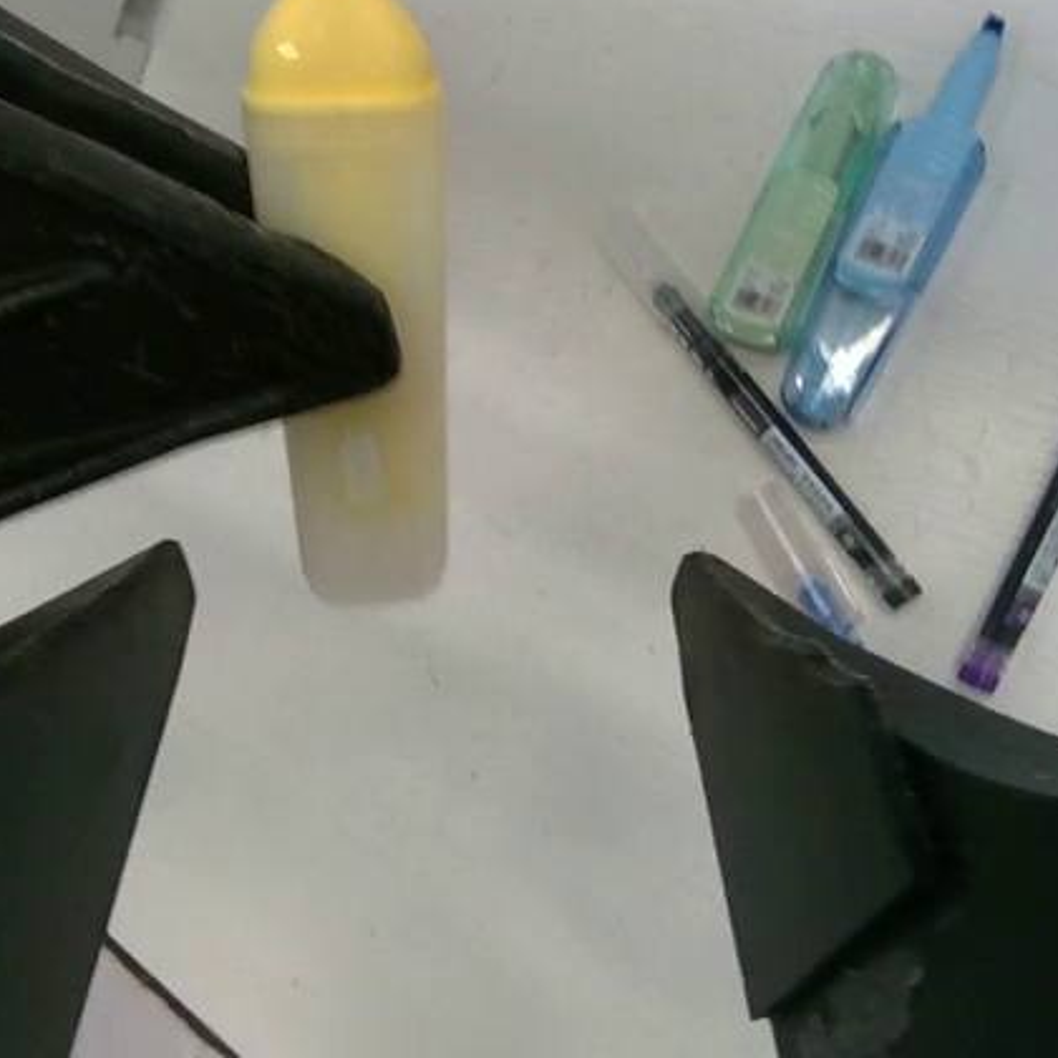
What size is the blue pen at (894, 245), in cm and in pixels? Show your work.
Real span ~ 11.8 cm
Opposite edges: (815, 427), (994, 16)
Apparent span = sqrt((994 - 815)**2 + (427 - 16)**2) = 448 px
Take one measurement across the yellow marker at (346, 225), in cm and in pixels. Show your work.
Real span ~ 2.1 cm
Opposite edges: (272, 227), (441, 223)
Apparent span = sqrt((441 - 272)**2 + (227 - 223)**2) = 169 px
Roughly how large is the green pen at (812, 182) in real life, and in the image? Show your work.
Real span ~ 8.7 cm
Opposite edges: (742, 344), (869, 53)
Apparent span = sqrt((869 - 742)**2 + (344 - 53)**2) = 318 px
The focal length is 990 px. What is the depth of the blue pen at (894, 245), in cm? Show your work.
Depth = focal length * real span / apparent span = 990 * 11.8 / 448 = 26.1 cm
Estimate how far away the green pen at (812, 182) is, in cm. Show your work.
Depth = focal length * real span / apparent span = 990 * 8.7 / 318 = 27.1 cm
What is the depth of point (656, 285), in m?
0.297
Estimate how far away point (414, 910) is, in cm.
31.8
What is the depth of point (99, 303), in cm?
11.4
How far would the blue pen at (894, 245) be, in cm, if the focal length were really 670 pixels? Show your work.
Depth = focal length * real span / apparent span = 670 * 11.8 / 448 = 17.6 cm
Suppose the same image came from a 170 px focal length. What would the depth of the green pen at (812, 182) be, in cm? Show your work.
Depth = focal length * real span / apparent span = 170 * 8.7 / 318 = 4.7 cm
